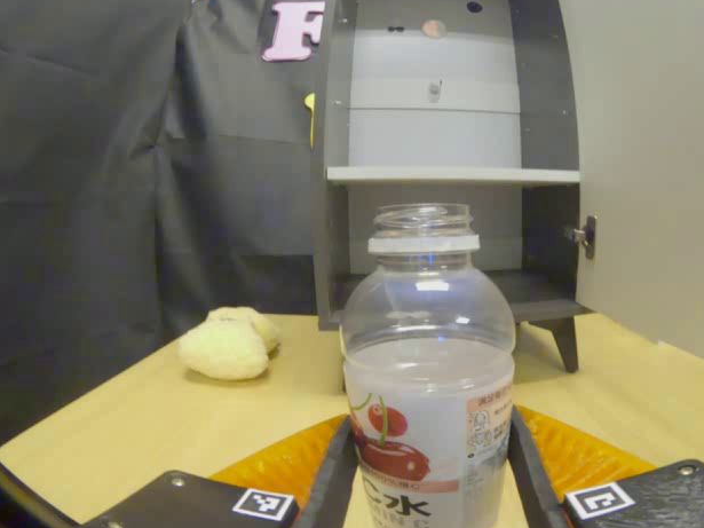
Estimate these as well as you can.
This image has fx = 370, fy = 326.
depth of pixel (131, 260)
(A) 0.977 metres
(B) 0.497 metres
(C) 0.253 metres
A
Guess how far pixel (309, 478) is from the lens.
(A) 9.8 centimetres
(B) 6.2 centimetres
A
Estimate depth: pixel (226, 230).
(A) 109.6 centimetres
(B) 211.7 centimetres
A
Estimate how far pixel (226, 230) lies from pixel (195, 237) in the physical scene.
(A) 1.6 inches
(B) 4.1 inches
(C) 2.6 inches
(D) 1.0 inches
B
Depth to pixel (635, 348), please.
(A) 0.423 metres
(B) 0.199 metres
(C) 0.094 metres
A
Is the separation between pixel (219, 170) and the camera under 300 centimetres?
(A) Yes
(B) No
A
